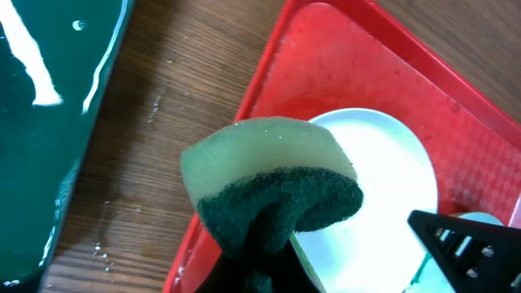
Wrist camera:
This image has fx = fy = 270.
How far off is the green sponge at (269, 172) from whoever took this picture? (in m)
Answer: I'd estimate 0.066 metres.
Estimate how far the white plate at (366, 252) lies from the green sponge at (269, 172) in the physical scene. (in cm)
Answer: Looks like 23.2 centimetres.
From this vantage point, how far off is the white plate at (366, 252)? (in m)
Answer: Maybe 0.253 metres.
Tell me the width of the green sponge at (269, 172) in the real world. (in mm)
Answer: Roughly 45 millimetres.
